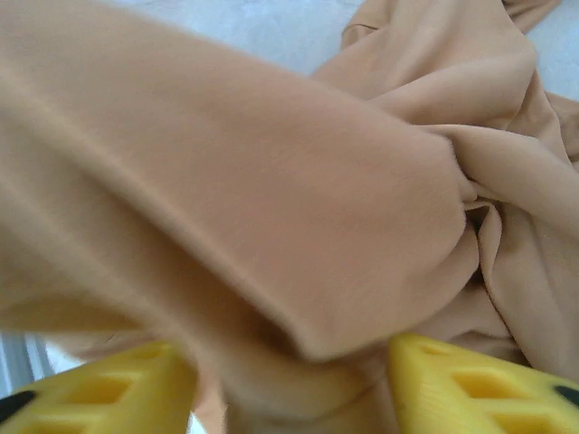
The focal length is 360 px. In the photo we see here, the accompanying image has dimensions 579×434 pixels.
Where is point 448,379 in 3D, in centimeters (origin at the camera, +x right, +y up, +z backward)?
(3.0, -3.0, -6.6)

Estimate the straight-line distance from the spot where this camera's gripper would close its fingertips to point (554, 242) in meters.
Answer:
0.108

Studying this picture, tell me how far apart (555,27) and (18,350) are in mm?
428

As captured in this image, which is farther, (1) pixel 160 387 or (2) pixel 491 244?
(2) pixel 491 244

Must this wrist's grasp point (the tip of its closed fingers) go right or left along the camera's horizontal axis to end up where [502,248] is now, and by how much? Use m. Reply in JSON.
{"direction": "right", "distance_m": 0.084}

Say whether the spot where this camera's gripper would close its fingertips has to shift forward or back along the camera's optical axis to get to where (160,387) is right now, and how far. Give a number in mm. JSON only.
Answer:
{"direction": "back", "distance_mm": 19}

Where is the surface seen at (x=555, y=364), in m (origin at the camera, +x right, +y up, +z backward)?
(0.097, -0.053, -0.127)

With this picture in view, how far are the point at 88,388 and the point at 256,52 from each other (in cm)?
29.9

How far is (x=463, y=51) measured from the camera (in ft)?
0.667

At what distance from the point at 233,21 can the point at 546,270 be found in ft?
1.082

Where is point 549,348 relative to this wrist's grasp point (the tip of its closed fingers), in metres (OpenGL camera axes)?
(0.094, -0.012, -0.035)

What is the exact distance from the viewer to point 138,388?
2.57 inches

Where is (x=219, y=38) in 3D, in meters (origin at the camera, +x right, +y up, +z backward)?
(-0.063, 0.171, -0.336)

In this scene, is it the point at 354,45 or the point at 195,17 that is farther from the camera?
the point at 195,17

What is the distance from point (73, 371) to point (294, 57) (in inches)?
10.94

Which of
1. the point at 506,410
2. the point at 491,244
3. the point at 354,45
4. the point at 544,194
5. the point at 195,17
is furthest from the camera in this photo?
the point at 195,17

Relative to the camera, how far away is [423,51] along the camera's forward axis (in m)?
0.205

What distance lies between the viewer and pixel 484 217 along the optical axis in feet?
0.457

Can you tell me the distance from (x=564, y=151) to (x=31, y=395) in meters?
0.224

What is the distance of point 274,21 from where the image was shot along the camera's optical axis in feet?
1.047

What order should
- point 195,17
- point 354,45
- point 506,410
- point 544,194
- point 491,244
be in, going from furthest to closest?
point 195,17
point 354,45
point 491,244
point 544,194
point 506,410

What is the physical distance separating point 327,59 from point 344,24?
37 millimetres

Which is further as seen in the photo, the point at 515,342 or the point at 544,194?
the point at 515,342

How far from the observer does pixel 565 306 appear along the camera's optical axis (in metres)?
0.128

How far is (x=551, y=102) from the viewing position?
0.191 meters

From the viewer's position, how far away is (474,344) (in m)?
0.139

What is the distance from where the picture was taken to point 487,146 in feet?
0.380
